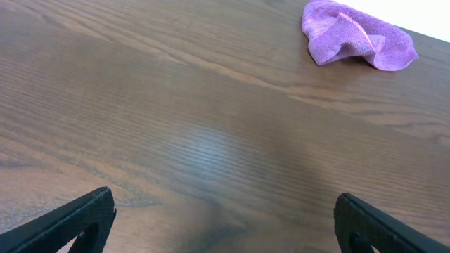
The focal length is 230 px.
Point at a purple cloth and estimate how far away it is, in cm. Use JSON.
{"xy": [346, 34], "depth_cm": 32.1}
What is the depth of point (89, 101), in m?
0.242
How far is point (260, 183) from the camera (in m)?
0.227
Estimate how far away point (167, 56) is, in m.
0.307
